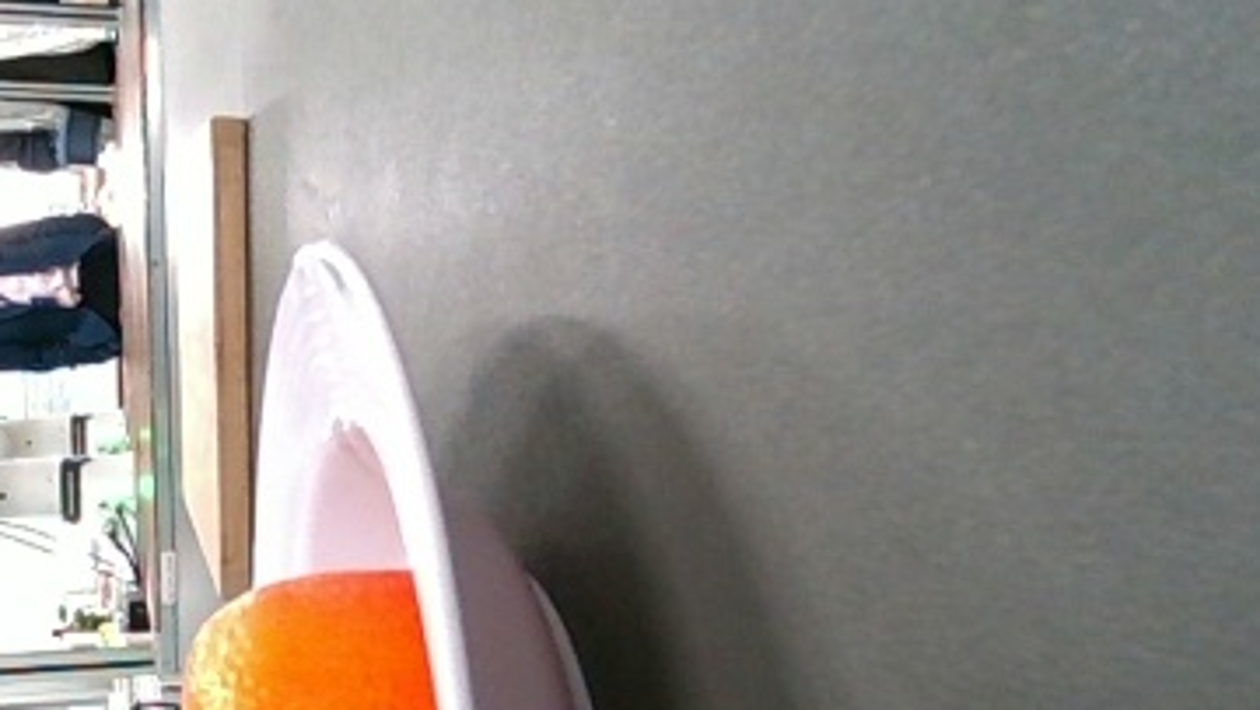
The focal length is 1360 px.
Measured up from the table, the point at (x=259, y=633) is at 4.8 cm.
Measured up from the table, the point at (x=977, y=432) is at 0.0 cm.
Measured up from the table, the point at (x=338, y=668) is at 3.8 cm.
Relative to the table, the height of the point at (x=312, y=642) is 4.1 cm.
